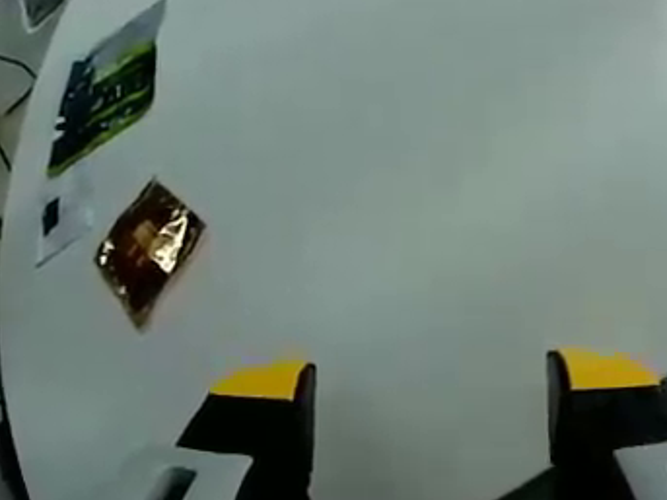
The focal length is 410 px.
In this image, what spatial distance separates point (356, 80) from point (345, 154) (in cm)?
4.7

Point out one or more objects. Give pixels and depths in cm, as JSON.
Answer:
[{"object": "gold foil packet", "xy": [146, 250], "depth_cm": 20.0}, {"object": "green leaflet", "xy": [102, 86], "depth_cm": 28.3}]

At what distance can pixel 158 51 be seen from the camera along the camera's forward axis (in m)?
0.276

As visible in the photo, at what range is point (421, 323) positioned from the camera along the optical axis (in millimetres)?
146

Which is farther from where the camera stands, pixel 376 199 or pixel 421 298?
pixel 376 199

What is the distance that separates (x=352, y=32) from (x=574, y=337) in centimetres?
20.0

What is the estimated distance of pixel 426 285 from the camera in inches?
5.93

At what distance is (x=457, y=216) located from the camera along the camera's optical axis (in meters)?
0.156

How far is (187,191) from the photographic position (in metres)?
0.205

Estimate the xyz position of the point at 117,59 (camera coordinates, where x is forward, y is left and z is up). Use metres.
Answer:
(0.294, 0.196, 0.146)

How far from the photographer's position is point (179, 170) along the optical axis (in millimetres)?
214

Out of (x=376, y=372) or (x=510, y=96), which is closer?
(x=376, y=372)

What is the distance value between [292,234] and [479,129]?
9.4 cm

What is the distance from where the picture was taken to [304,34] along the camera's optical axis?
229 millimetres

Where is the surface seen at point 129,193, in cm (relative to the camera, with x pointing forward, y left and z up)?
(22.0, 12.1, 2.6)

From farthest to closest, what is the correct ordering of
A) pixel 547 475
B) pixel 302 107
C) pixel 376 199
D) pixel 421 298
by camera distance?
1. pixel 302 107
2. pixel 376 199
3. pixel 421 298
4. pixel 547 475

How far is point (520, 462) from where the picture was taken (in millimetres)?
117

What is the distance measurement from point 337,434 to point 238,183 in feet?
0.397
